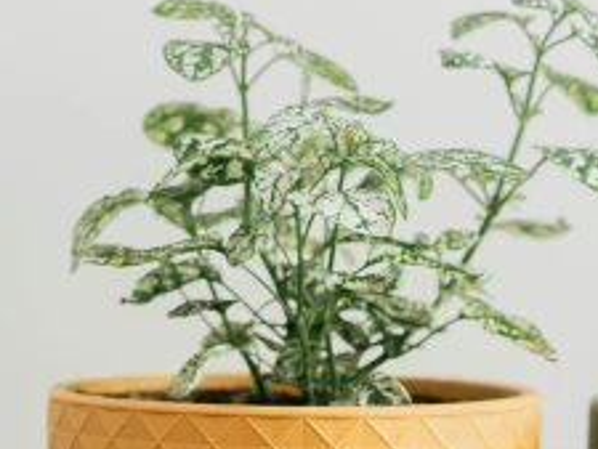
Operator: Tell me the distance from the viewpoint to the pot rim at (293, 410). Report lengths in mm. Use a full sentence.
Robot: From the lens, the pot rim at (293, 410) is about 1027 mm away.
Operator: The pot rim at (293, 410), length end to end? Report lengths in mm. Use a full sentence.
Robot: In the real world, the longest dimension of the pot rim at (293, 410) is about 159 mm.
